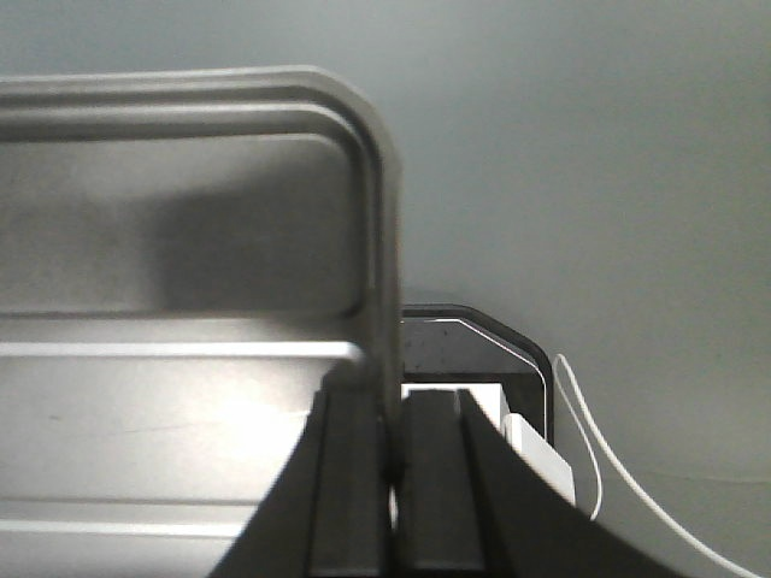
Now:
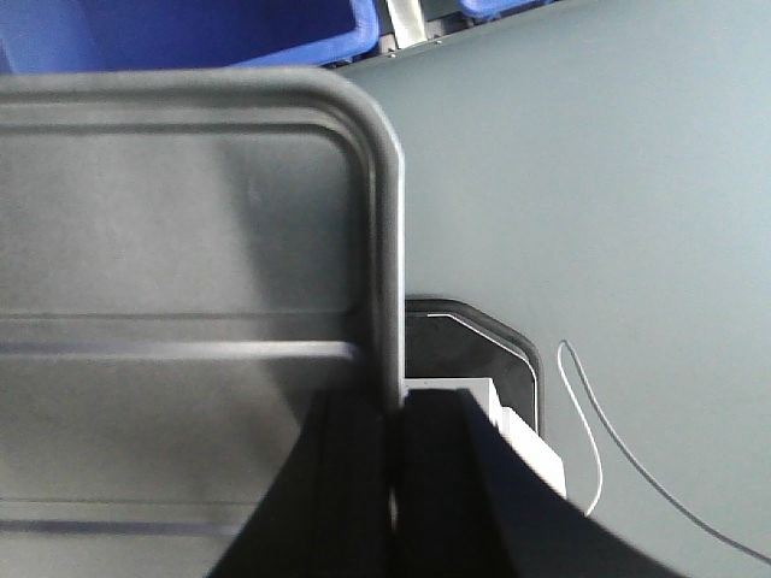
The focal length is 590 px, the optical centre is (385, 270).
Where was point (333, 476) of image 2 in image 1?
on the gripper
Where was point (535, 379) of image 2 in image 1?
[544, 386]
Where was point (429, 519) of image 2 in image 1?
on the gripper
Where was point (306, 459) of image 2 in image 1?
on the gripper
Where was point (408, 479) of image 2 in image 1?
on the gripper
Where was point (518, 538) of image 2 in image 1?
on the gripper
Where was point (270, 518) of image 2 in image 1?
on the gripper
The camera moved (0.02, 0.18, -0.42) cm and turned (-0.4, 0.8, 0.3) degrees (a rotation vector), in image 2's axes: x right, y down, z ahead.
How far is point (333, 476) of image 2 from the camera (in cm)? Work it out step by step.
Match in image 1: it moves with the camera, so can't triangulate
Depth by eye ~ 7.7 cm
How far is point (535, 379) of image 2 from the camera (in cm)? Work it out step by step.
Match in image 1: (544, 386)
Lens distortion: small
Corrected for the turn = (544, 386) rotated by (0.4, -0.8, -0.3) degrees = (536, 381)
Parallax in y = 381 - 379 = 2 px, too small to triangulate
Depth by eye ~ 94.6 cm
